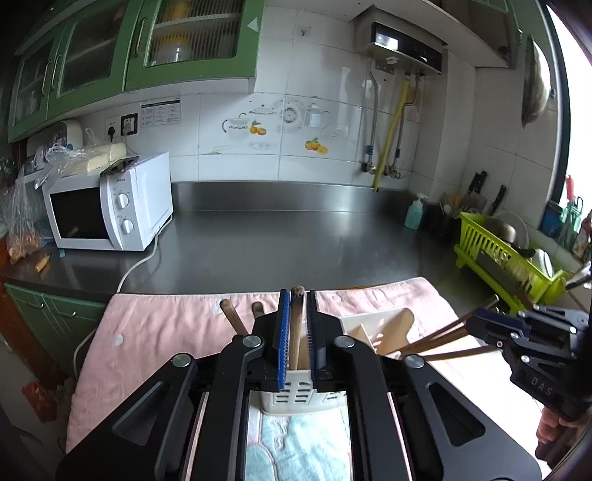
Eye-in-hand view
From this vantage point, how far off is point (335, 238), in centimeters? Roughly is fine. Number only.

78

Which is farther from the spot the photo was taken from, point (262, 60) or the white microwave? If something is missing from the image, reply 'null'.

point (262, 60)

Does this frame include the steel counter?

Yes.

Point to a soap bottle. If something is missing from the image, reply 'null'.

(413, 215)

